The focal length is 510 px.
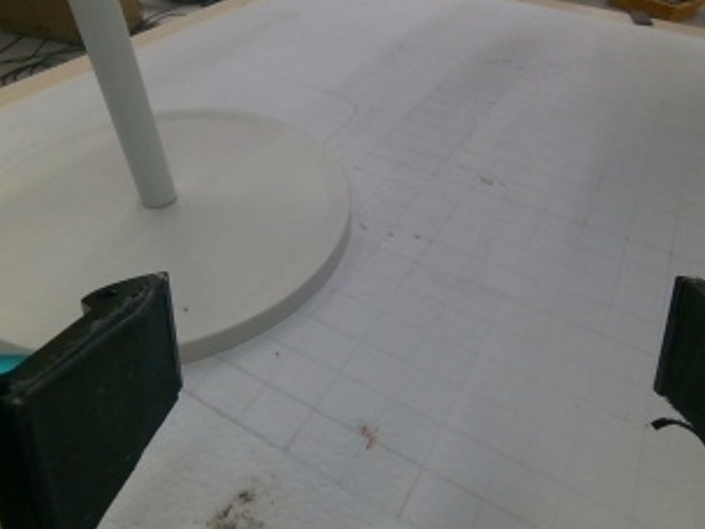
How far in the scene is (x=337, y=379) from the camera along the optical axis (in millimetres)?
212

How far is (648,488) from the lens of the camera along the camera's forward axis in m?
0.18

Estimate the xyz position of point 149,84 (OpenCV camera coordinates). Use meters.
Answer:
(-0.169, -0.150, 0.425)

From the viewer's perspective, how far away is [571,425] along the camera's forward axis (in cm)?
19.7

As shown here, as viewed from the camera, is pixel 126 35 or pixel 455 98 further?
pixel 455 98

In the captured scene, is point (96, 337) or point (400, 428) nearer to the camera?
point (96, 337)

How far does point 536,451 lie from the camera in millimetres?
189

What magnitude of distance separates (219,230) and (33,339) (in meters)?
0.10

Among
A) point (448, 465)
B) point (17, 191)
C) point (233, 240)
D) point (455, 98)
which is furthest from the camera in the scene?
point (455, 98)

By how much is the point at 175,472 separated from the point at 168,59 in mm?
401

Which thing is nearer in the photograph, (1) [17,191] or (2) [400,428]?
(2) [400,428]

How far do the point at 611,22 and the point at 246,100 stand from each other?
469 mm

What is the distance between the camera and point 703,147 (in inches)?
14.53

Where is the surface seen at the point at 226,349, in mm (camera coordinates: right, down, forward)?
(-55, 37, 222)

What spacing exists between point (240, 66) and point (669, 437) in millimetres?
427

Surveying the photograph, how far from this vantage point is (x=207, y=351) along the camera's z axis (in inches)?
8.56

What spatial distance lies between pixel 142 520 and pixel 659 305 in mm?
248

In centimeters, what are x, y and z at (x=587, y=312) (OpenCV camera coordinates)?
(11.6, 2.3, 24.3)

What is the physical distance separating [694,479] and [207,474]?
180 mm

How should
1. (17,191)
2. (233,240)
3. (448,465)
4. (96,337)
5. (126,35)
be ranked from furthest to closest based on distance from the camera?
(17,191), (233,240), (126,35), (448,465), (96,337)

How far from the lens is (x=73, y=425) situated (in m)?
0.06

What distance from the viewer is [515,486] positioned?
0.589 feet

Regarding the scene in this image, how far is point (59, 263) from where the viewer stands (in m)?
0.24
